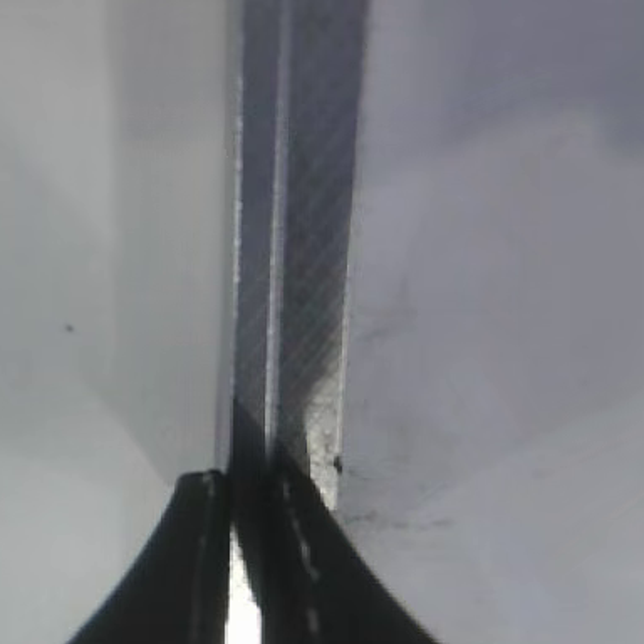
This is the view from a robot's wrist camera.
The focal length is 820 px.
**Question:** how far forward must the claw go to be level with the silver frame rail located at (306, 195)
Give it in centimetres.
**Answer:** 0.9 centimeters

**Question:** What planar move lines the claw up with the silver frame rail located at (306, 195), no forward motion, in centimetres?
**Answer:** right 0.7 centimeters, then up 5.2 centimeters

